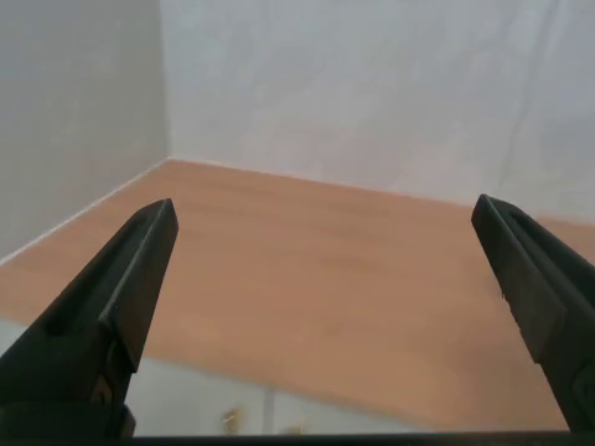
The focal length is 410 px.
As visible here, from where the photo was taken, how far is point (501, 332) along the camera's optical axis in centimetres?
52.2

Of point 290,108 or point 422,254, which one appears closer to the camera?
point 422,254

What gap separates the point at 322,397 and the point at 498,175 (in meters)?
0.671

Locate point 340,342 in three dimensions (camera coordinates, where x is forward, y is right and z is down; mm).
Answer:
(489, 53, 147)

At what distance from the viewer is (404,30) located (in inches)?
30.50

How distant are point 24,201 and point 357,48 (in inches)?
26.32

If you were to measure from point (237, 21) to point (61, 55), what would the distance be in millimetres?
353

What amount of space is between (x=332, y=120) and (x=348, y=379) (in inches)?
23.81

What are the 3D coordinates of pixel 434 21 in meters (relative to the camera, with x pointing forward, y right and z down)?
(0.757, 0.261, -0.384)

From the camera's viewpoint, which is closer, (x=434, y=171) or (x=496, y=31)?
(x=496, y=31)

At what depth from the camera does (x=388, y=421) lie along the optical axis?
413 mm

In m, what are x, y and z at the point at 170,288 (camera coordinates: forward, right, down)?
(0.556, -0.177, 0.091)

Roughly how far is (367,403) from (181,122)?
0.795m

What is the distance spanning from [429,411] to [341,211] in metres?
0.453

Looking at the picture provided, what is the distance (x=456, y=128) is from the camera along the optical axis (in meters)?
0.839

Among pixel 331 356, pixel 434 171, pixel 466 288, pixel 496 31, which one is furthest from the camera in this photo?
pixel 434 171

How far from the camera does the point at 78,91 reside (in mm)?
703

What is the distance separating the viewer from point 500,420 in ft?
1.333

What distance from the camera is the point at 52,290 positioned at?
531 millimetres

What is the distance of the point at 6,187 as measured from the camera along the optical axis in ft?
1.971

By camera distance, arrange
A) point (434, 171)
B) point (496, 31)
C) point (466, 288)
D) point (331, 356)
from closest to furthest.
1. point (331, 356)
2. point (466, 288)
3. point (496, 31)
4. point (434, 171)

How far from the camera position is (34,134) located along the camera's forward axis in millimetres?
632

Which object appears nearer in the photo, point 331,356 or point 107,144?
point 331,356
